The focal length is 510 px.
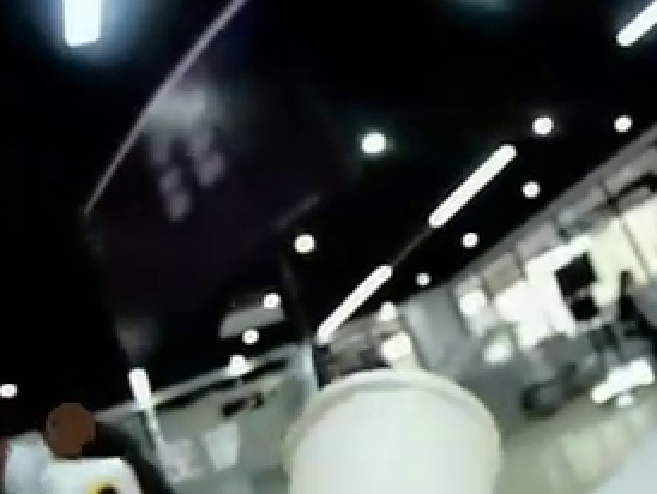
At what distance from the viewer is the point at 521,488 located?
10.558 feet

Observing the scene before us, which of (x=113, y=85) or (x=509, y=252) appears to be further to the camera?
(x=509, y=252)

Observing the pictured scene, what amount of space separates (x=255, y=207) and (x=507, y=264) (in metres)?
4.87

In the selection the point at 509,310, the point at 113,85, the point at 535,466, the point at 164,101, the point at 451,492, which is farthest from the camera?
the point at 509,310

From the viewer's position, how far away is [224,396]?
5708 millimetres

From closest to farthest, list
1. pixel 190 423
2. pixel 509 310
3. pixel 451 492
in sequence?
pixel 451 492
pixel 509 310
pixel 190 423

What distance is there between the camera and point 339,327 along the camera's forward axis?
5.73m

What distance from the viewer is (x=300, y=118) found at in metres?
0.60

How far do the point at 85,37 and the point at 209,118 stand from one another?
126.4 centimetres

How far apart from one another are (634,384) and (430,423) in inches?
196.84

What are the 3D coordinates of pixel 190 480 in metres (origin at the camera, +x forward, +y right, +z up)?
(5.265, -1.641, -2.624)

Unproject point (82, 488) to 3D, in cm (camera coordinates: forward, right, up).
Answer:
(24.3, -14.4, -13.1)

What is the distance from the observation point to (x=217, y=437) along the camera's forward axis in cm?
548.4

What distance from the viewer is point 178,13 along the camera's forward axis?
212.0cm

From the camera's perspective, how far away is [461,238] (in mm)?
5376

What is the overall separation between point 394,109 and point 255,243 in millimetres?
2972

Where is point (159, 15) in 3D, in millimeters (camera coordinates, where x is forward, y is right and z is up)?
(2092, -787, 1081)

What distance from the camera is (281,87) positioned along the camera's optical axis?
2.014 ft

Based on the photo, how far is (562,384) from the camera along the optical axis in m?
4.50

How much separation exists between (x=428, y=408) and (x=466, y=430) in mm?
11

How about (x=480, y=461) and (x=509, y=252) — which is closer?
(x=480, y=461)

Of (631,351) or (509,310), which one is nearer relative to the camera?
(631,351)

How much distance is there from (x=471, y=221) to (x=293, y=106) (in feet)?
16.53
